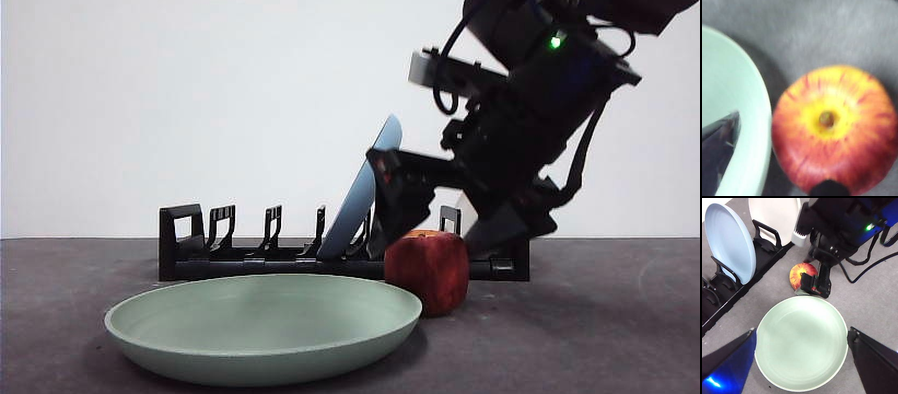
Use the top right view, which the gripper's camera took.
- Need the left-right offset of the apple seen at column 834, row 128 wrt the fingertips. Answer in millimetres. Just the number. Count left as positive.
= -5
